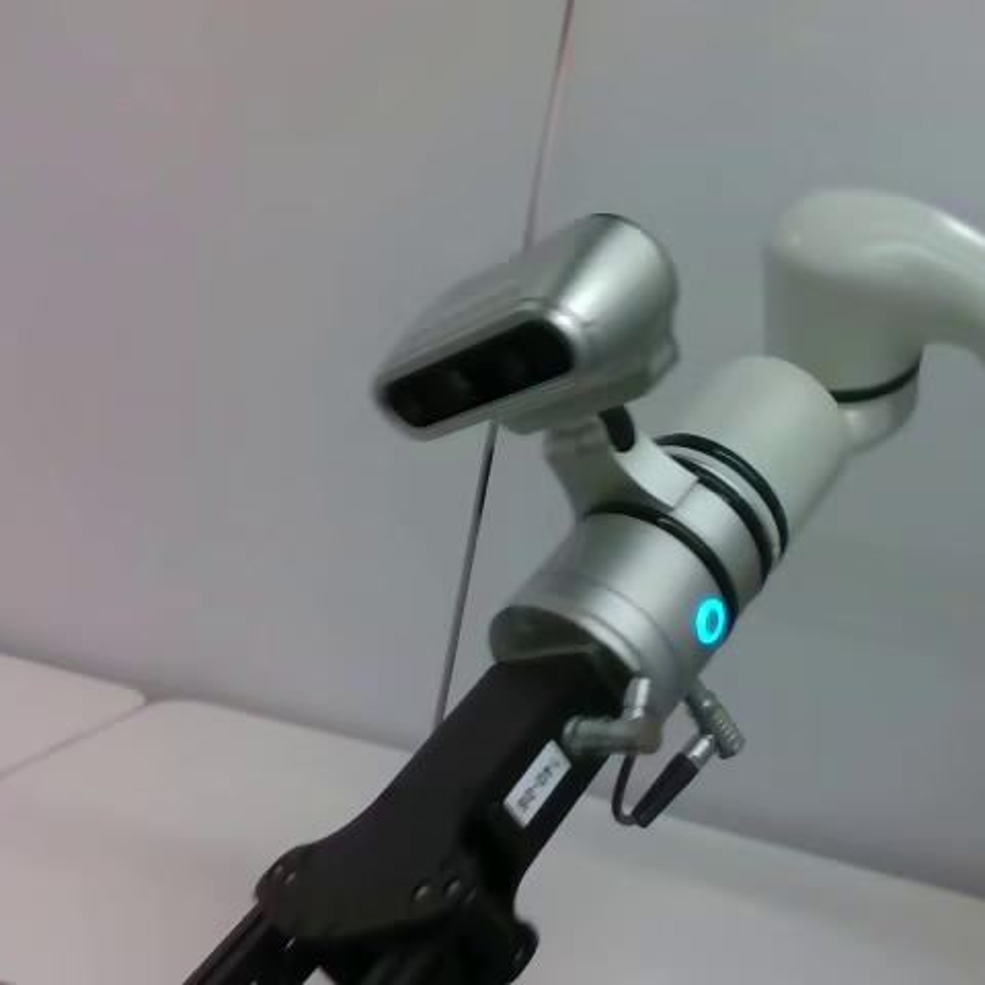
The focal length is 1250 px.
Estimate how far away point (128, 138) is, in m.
0.792
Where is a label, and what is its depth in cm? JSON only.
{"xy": [550, 764], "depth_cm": 37.0}
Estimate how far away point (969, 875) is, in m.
0.775
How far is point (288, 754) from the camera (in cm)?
75.8
